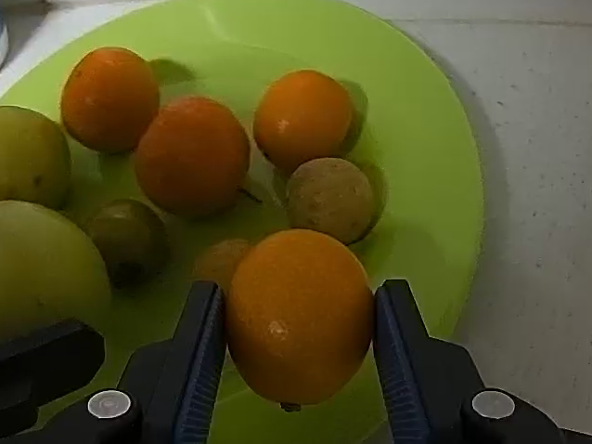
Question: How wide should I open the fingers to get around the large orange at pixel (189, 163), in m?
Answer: roughly 0.036 meters

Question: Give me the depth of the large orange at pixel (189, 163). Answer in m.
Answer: roughly 0.177 meters

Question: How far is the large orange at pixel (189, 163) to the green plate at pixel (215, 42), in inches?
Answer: roughly 3.4 inches

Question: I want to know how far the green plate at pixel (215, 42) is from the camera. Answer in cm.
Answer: roughly 24.8 centimeters

